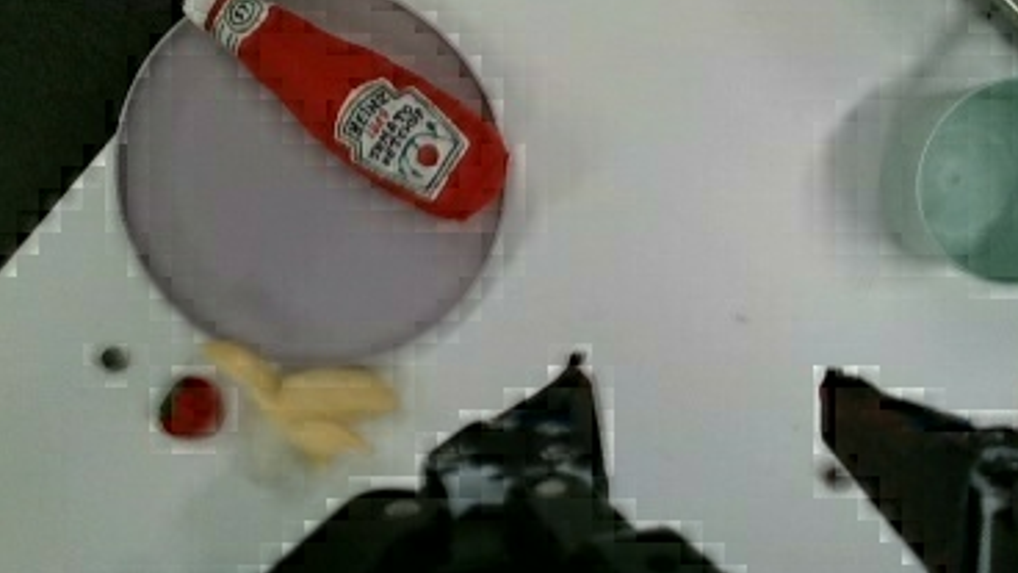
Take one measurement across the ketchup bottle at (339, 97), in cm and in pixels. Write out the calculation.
Actual span ≈ 6.0 cm
Opposite edges: (315, 135), (369, 51)
Span in pixels = sqrt((369 - 315)^2 + (135 - 51)^2) = 100 px
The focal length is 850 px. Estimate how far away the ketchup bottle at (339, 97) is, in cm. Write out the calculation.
Depth = focal length * actual span / span in pixels = 850 * 6.0 / 100 = 51.0 cm
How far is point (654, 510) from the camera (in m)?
0.565
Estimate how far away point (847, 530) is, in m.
0.569
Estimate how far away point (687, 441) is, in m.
0.568
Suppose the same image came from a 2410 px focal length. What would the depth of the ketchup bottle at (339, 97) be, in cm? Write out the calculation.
Depth = focal length * actual span / span in pixels = 2410 * 6.0 / 100 = 144.6 cm
